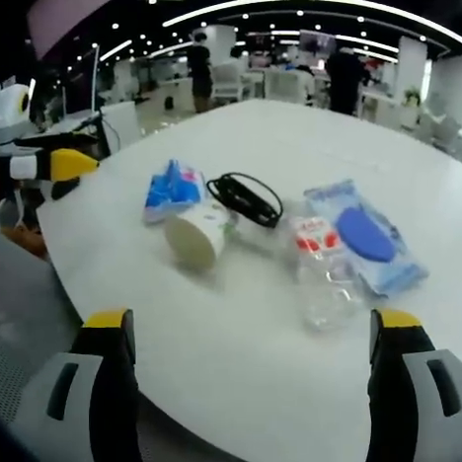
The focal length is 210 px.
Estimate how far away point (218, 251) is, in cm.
21.9
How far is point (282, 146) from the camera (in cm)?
51.2
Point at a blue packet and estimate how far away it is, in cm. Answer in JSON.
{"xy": [391, 276], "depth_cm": 20.9}
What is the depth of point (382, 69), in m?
3.36
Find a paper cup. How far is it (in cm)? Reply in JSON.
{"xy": [196, 232], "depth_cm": 20.7}
